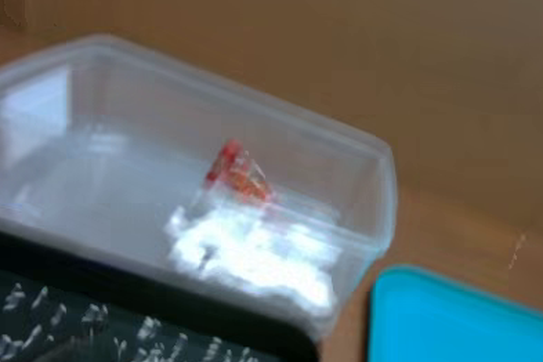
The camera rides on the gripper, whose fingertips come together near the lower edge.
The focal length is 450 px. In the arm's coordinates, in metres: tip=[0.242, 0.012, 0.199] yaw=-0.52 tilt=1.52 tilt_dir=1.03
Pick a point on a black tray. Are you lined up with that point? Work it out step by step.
Black tray: at (2, 268)
Going straight down, the gripper lands: below the image
Offset right in the image: about -0.166 m
Offset up in the image: about 0.172 m
Image right, in the arm's axes = (cos(yaw), sin(yaw)) = (cos(-0.52), sin(-0.52)) = (0.868, -0.497)
Image up, in the arm's axes = (-sin(yaw), cos(yaw)) = (0.497, 0.868)
Move = offset right * image right + offset up * image up = -0.166 * (0.868, -0.497) + 0.172 * (0.497, 0.868) = (-0.059, 0.232) m
Goal = tip + move = (0.242, 0.012) + (-0.059, 0.232) = (0.183, 0.244) m
Length of the move = sqrt((-0.059)^2 + 0.232^2) = 0.239 m
Lined up (within 0.02 m)? 0.239 >= 0.02, so no
